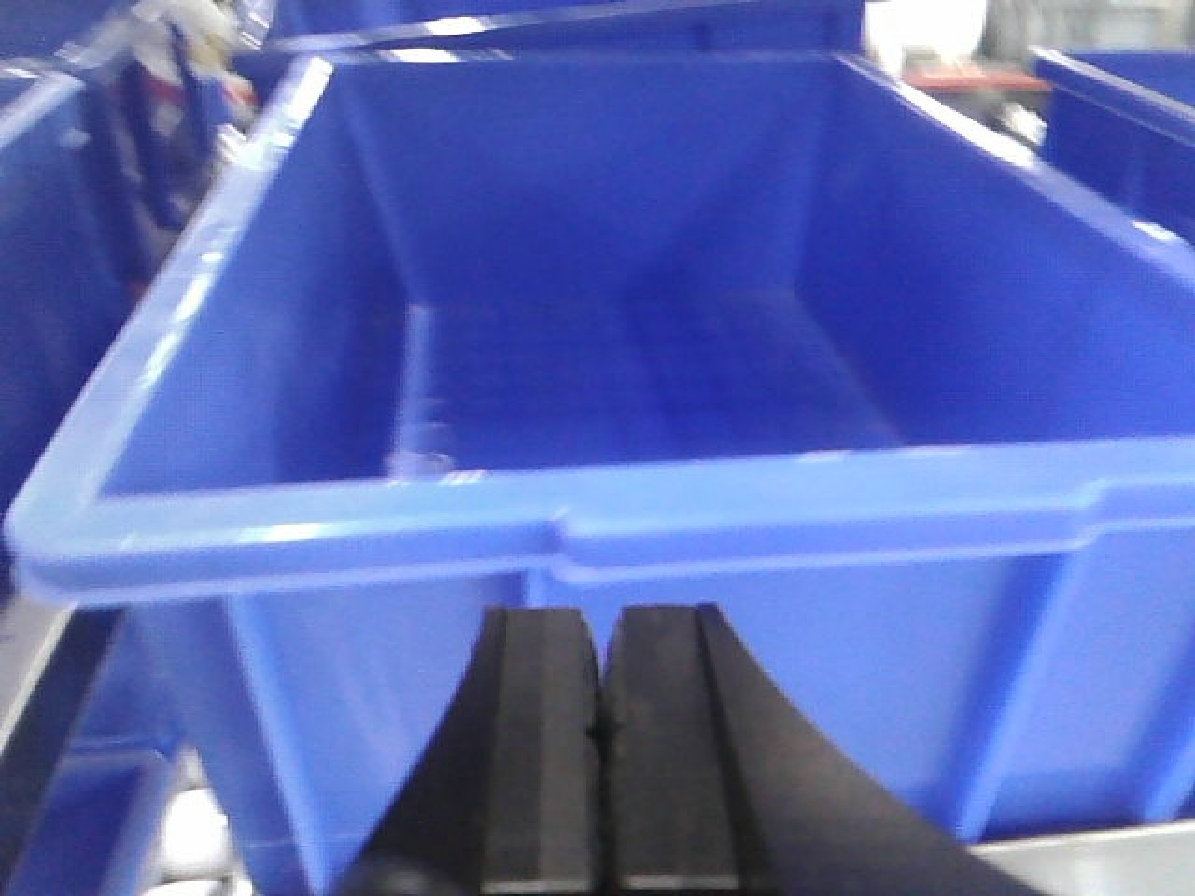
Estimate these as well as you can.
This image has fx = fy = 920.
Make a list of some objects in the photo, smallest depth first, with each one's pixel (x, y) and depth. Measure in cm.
blue plastic bin: [64, 294]; 50.0 cm
blue plastic bin: [1123, 124]; 52.7 cm
blue plastic bin: [813, 350]; 61.7 cm

